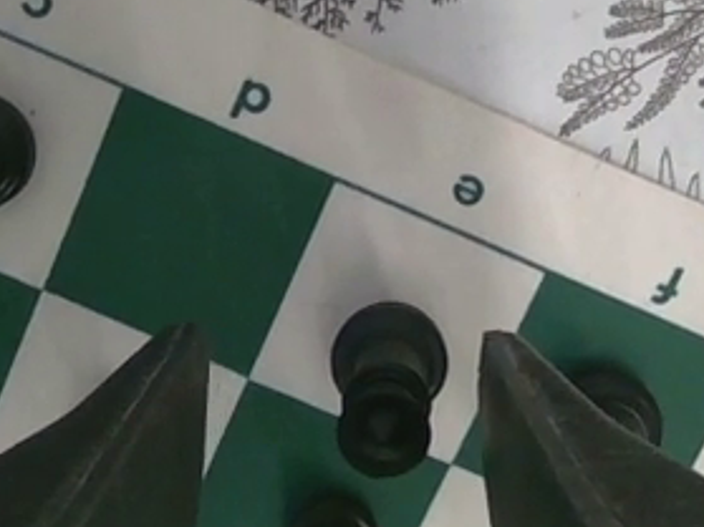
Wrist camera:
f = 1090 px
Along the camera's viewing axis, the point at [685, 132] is 17.3 centimetres out.
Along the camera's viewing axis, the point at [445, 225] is 17.7 centimetres out.
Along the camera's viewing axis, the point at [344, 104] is 17.3 centimetres out.
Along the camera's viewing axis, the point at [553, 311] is 17.9 centimetres out.
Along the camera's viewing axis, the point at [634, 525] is 8.1 centimetres out.
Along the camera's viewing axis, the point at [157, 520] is 10.2 centimetres out.
